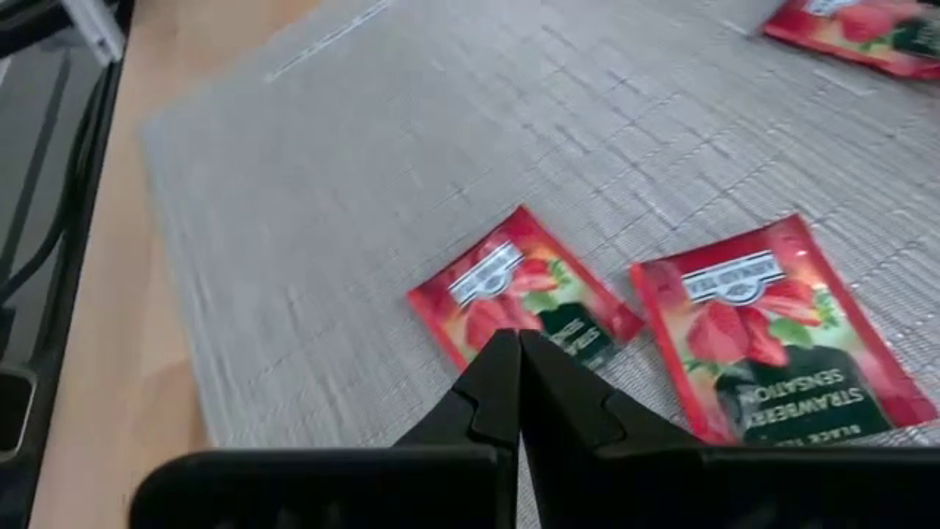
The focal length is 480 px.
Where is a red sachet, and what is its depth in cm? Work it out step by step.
Location: (790, 379)
Endpoints: (676, 384), (860, 311)
Size in pixels = sqrt((860 - 676)**2 + (384 - 311)**2) = 198 px
Physical size ~ 6.5 cm
Depth = focal length * physical size / size in pixels = 480 * 6.5 / 198 = 15.8 cm
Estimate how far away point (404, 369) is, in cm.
19.3
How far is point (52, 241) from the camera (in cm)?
29.5
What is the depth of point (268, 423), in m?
0.198
